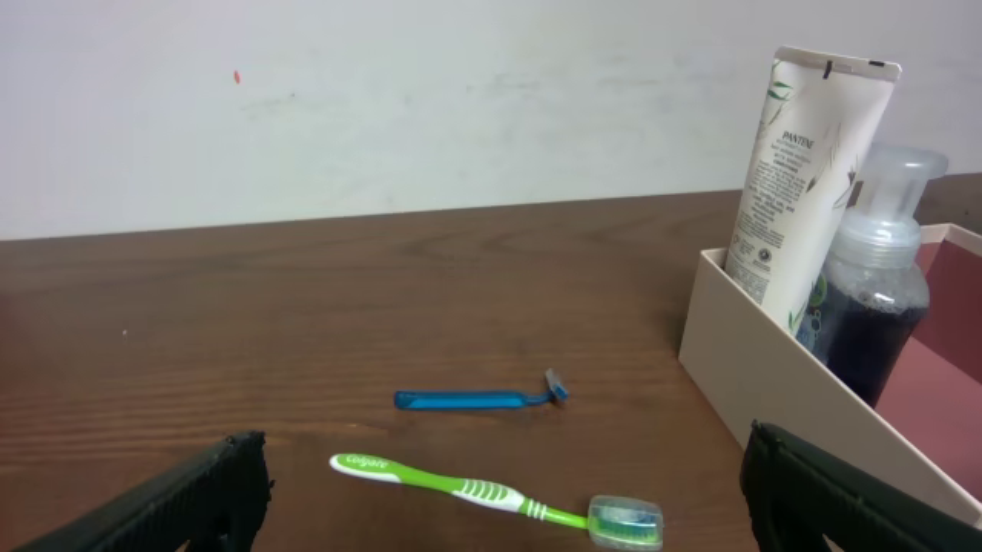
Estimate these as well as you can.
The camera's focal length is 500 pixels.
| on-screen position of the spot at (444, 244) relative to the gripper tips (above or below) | above |
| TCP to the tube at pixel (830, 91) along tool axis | 18 cm |
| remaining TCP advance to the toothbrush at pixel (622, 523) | 10 cm |
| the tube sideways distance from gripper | right: 16 cm |
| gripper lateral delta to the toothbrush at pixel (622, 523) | right: 6 cm |
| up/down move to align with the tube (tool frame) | up: 5 cm |
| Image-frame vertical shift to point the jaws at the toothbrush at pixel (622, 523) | down |
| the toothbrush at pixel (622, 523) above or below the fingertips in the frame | below |
